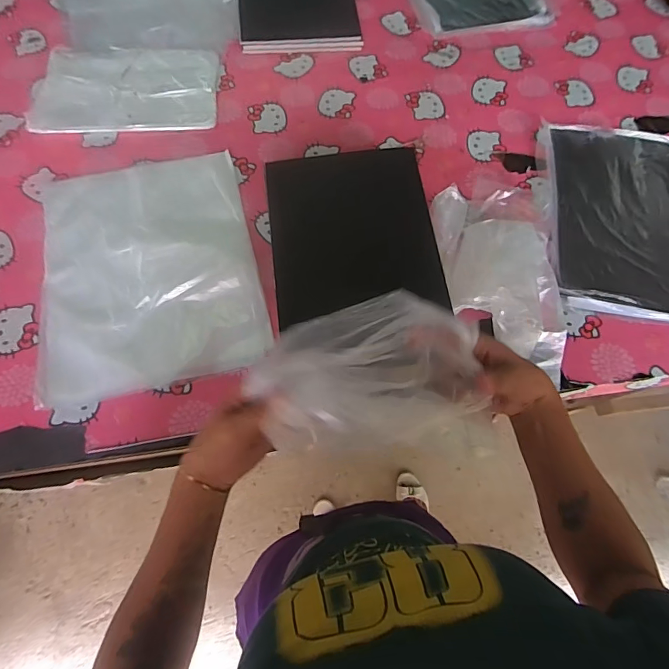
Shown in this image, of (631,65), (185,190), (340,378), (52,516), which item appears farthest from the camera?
(52,516)

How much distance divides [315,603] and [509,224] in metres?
0.64

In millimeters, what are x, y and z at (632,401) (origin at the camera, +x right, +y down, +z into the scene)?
(950, 213, 1372)

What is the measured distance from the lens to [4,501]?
1.40 m

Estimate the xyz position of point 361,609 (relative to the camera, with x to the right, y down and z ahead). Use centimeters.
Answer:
(1.8, 18.5, 29.1)

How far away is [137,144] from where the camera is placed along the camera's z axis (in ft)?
2.66

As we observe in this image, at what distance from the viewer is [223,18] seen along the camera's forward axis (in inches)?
37.28

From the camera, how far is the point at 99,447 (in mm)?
600

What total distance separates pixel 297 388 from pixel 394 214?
36.2 cm

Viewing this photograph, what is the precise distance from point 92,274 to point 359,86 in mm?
637

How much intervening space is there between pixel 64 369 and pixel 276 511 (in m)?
0.98

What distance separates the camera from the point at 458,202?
0.70 m

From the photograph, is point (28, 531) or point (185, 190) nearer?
point (185, 190)

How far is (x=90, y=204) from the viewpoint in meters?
0.75

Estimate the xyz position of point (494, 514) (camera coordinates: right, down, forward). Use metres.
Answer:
(0.535, 0.604, 1.441)

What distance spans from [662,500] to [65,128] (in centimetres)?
210.3

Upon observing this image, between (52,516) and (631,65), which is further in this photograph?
(52,516)

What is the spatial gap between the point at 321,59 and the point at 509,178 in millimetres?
472

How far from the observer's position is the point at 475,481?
4.856ft

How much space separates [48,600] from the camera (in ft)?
4.28

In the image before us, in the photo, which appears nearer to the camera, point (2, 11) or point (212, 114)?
point (212, 114)

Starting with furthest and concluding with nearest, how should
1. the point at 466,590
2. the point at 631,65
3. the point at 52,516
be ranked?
1. the point at 52,516
2. the point at 631,65
3. the point at 466,590

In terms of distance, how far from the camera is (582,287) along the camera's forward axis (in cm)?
71.3
